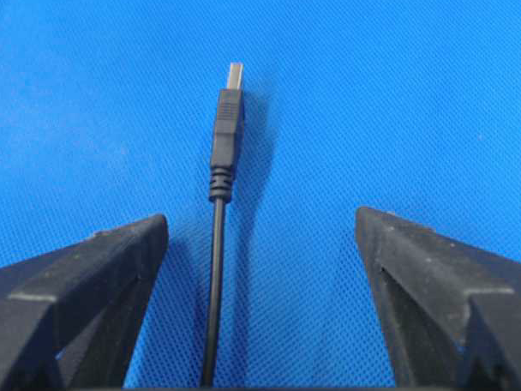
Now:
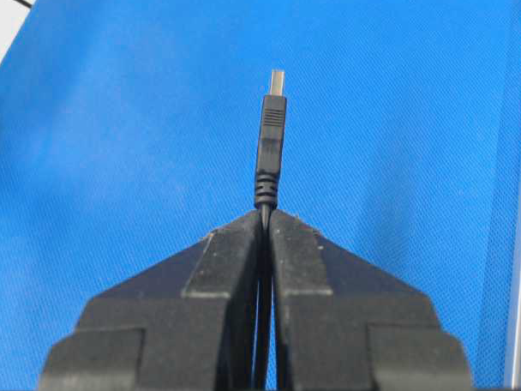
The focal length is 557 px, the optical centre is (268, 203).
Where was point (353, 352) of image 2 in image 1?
on the gripper
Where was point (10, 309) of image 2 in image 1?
out of view
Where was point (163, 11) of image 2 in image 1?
out of view
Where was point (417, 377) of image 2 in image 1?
out of view
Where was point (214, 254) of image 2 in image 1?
on the gripper
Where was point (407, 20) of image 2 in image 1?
out of view
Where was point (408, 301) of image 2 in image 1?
on the gripper
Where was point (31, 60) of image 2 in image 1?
out of view
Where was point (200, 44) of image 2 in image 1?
out of view
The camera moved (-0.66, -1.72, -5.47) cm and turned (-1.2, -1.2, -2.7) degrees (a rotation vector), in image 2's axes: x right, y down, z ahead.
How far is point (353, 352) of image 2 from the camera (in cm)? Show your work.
Match in image 1: it moves with the camera, so can't triangulate
Depth by eye ≈ 6.8 cm
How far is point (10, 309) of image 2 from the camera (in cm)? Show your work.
Match in image 1: out of view, so can't triangulate
Depth by eye ≈ 22.3 cm
